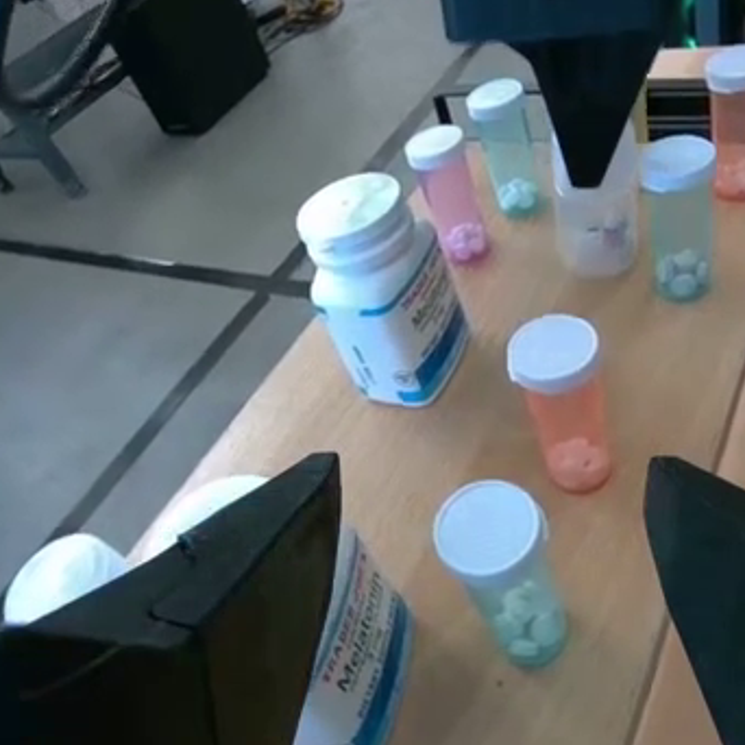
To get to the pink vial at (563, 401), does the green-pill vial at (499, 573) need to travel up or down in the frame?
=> Up
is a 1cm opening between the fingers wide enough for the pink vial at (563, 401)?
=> No
